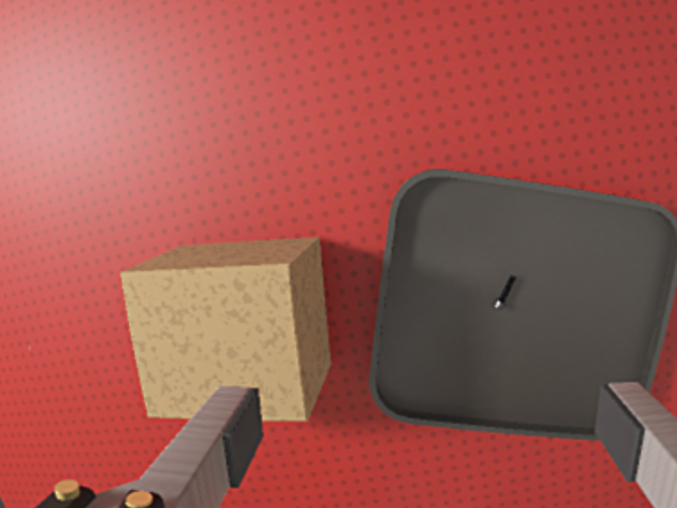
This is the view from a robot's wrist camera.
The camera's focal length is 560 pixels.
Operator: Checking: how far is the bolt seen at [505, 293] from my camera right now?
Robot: Roughly 11.3in.
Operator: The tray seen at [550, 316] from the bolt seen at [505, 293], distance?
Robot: Roughly 1.2in.
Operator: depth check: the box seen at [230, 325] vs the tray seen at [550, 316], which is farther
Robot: The tray.
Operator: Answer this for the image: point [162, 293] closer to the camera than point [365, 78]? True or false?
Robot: True.
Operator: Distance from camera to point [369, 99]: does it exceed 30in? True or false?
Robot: False.
